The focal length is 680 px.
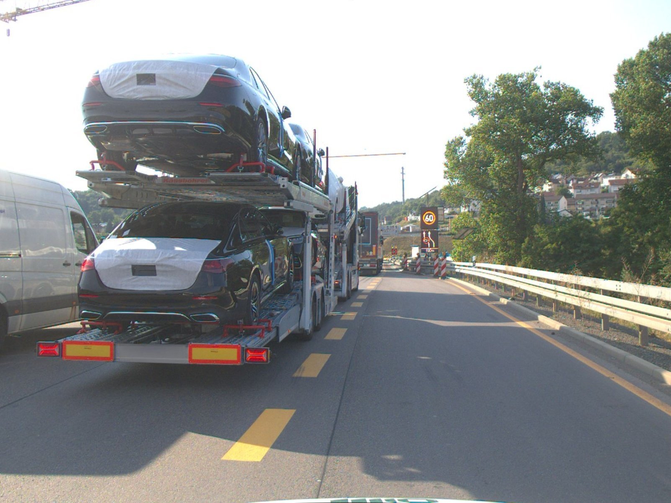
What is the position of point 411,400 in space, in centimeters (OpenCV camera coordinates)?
(77, 144, 684)

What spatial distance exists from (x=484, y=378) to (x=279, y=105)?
4.46 metres

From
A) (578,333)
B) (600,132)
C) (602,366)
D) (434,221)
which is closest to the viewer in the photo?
(602,366)

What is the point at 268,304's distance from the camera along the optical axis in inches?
391

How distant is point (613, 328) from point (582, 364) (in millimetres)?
4208

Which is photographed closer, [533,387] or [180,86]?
[180,86]

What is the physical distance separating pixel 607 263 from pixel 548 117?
56.3 feet

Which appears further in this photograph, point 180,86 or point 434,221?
point 434,221

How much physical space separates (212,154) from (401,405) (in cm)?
339

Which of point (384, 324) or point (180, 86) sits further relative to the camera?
point (384, 324)

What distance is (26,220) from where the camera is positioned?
1006 cm

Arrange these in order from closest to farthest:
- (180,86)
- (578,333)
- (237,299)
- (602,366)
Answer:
(180,86) → (237,299) → (602,366) → (578,333)

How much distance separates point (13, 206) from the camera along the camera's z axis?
981cm

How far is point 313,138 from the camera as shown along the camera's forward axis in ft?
37.3

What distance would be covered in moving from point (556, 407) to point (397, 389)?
1681 mm

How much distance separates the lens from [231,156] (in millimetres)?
7400

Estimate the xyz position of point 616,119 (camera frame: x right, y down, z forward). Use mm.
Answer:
(30722, -13706, 73316)

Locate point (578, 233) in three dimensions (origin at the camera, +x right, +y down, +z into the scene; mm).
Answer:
(27518, -1938, 76255)

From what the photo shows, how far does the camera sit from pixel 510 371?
846 cm

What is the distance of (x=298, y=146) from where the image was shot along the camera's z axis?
11221mm

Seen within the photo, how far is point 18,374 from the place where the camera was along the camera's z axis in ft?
27.6

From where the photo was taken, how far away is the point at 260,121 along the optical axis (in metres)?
7.93

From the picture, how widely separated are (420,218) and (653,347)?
4266 cm
